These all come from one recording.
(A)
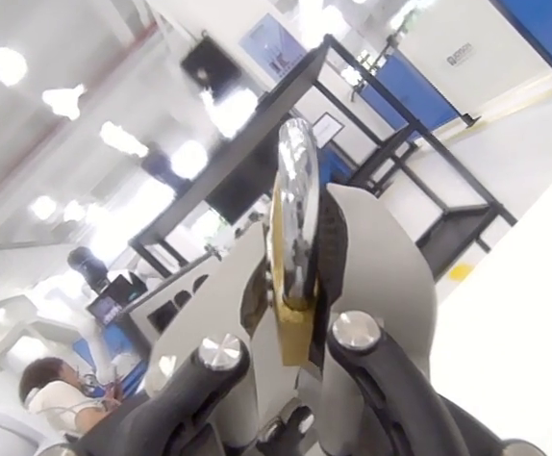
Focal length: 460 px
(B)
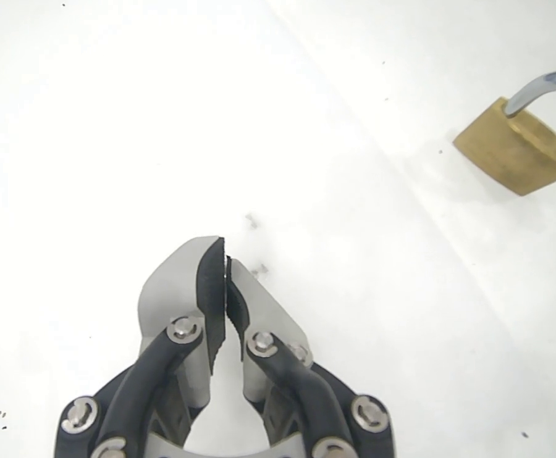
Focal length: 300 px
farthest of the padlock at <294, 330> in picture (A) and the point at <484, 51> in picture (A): point at <484, 51> in picture (A)
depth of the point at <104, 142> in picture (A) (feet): 16.0
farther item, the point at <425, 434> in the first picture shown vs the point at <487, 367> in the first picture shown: point at <487, 367> in the first picture shown
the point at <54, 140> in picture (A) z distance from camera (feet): 14.4
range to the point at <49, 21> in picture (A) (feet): 11.1
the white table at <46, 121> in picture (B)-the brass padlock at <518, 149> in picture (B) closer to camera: brass padlock
